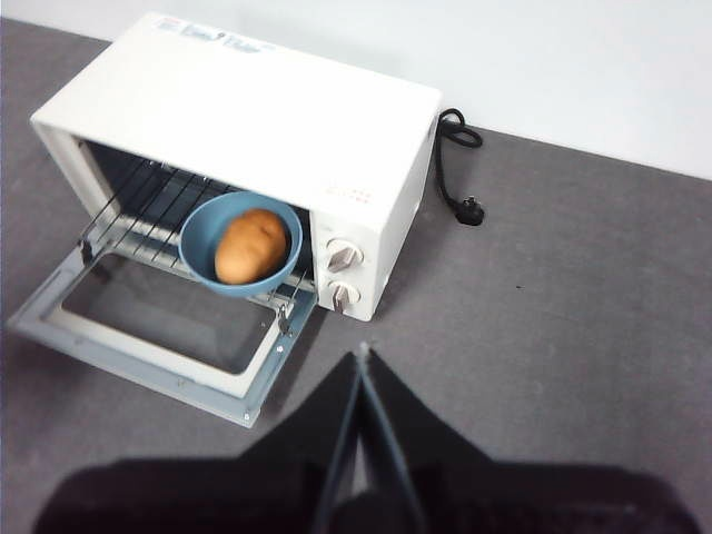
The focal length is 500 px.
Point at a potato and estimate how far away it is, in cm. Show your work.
Pixel: (250, 246)
Opposite edges: (217, 246), (288, 246)
Apparent span = 288 - 217 = 71 px
Real span ≈ 7.0 cm
Distance from the camera = focal length * real span / apparent span = 500 * 7.0 / 71 = 49.3 cm
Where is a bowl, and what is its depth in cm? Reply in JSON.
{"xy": [199, 239], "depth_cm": 51.2}
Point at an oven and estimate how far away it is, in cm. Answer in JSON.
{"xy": [255, 111], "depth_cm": 50.2}
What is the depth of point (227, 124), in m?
0.49
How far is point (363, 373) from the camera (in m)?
0.11
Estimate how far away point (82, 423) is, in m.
0.52
